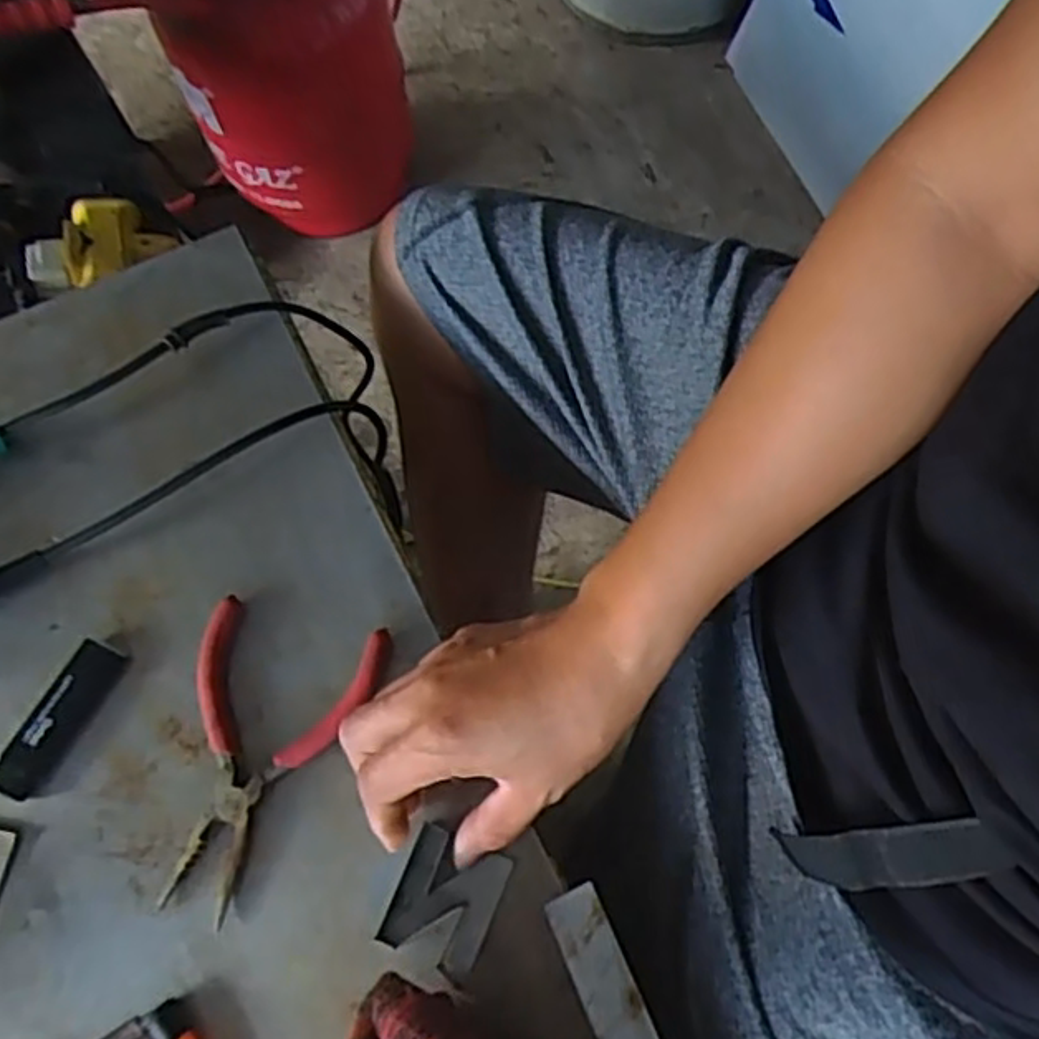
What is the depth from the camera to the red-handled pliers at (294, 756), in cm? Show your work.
Opposite edges: (235, 595), (166, 908)
Actual span across the line of sight ≈ 15.9 cm
Apparent span = sqrt((235 - 166)^2 + (908 - 595)^2) = 321 px
Focal length ≈ 950 px
Depth = focal length * actual span / apparent span = 950 * 15.9 / 321 = 47.1 cm
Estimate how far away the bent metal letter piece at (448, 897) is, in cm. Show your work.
Opposite edges: (504, 854), (448, 983)
Actual span across the line of sight ≈ 6.6 cm
Apparent span = sqrt((504 - 448)^2 + (983 - 854)^2) = 141 px
Depth = focal length * actual span / apparent span = 950 * 6.6 / 141 = 44.5 cm
